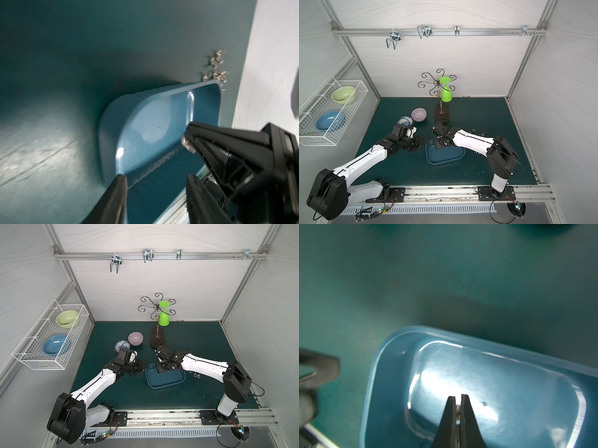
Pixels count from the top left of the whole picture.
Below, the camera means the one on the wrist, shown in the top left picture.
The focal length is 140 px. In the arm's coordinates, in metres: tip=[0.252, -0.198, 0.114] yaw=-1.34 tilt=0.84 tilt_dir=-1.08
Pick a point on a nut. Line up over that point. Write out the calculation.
Nut: at (185, 141)
Going straight down, the gripper lands at: (113, 149)
Gap right in the image ≈ 0.085 m
Gap up in the image ≈ -0.017 m (as if seen from straight overhead; perspective puts the point's pixel above the landing spot)
Image right, in the arm's axes = (cos(yaw), sin(yaw)) = (cos(-1.34), sin(-1.34)) = (0.229, -0.973)
Image up, in the arm's axes = (-sin(yaw), cos(yaw)) = (0.973, 0.229)
Move = gap right × image right + gap up × image up = 0.085 × (0.229, -0.973) + (-0.017) × (0.973, 0.229) = (0.003, -0.087) m
Goal = tip + move = (0.252, -0.198) + (0.003, -0.087) = (0.255, -0.285) m
Distance to move = √(0.003² + (-0.087)²) = 0.087 m
Already lined up (within 0.02 m)? 0.087 ≥ 0.02, so no
